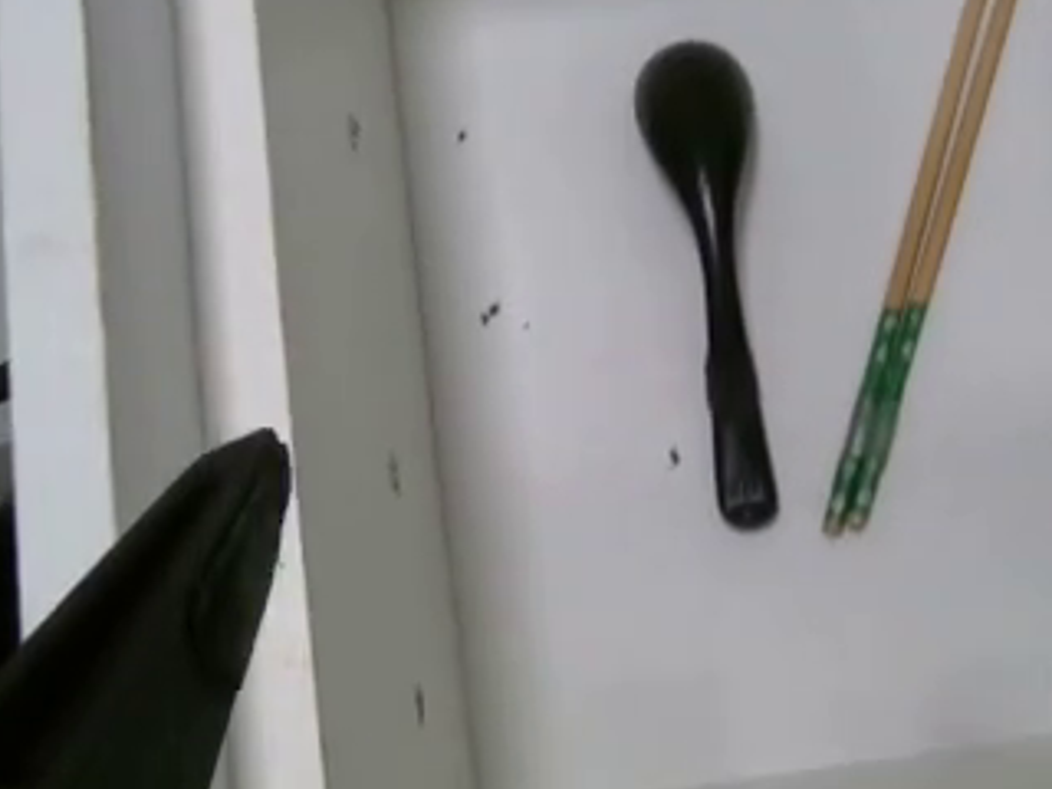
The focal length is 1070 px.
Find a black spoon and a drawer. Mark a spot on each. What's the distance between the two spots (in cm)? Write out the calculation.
Black spoon: at (695, 87), depth ~ 34.8 cm
Drawer: at (645, 744), depth ~ 33.9 cm
Offset in the image plane ~ 21.3 cm
Depth offset = 34.8 - 33.9 = 0.9 cm
Distance = sqrt(offset in the image plane**2 + depth offset**2) = sqrt(21.3**2 + 0.9**2) = 21.3 cm
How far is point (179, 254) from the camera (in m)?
0.21
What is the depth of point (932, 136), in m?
0.36
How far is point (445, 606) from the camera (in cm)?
32.9
